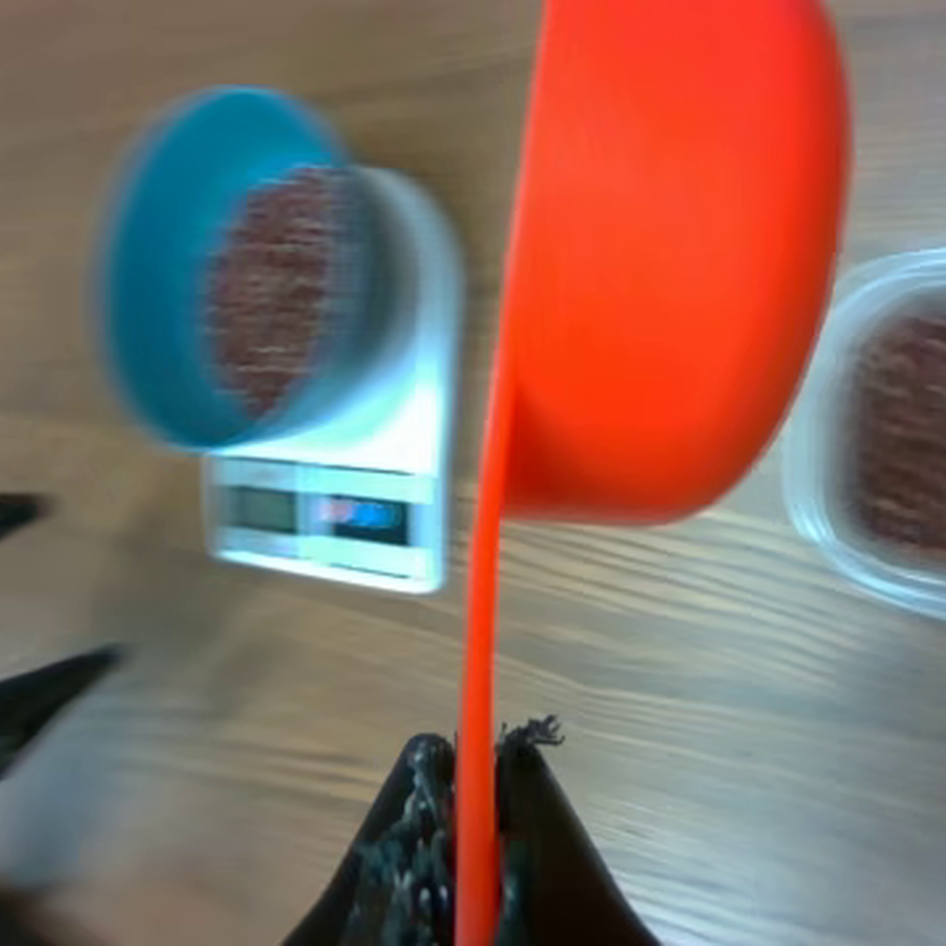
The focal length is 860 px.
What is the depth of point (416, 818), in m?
0.072
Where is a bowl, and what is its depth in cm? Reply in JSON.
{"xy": [232, 135], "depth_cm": 41.5}
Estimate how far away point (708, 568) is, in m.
0.379
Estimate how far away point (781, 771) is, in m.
0.360
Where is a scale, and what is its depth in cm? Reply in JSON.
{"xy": [321, 495], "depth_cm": 46.6}
